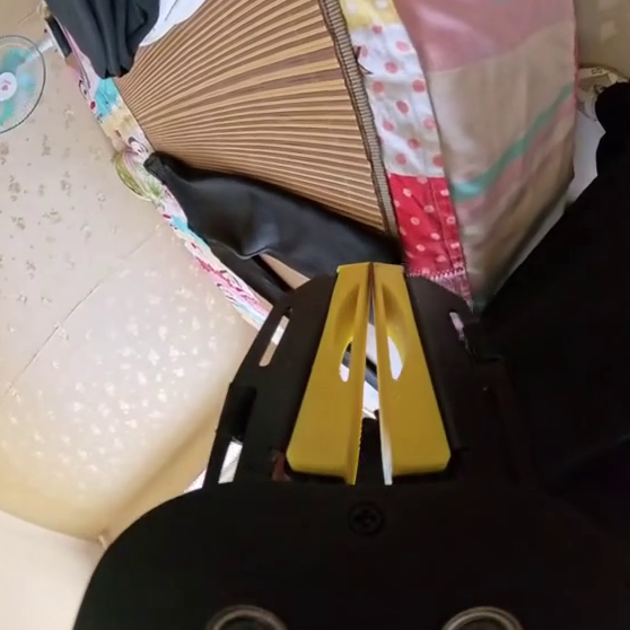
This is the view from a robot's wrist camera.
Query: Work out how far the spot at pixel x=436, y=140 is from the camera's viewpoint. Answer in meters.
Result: Approximately 0.186 meters.
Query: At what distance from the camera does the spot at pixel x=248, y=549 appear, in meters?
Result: 0.047 meters from the camera.
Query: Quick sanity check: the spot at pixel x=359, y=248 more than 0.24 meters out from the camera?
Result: Yep
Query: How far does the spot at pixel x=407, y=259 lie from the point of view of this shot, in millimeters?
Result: Roughly 295 millimeters from the viewpoint.
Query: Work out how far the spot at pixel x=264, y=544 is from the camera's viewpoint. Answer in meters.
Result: Estimated at 0.047 meters.
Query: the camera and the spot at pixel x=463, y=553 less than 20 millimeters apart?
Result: Nope
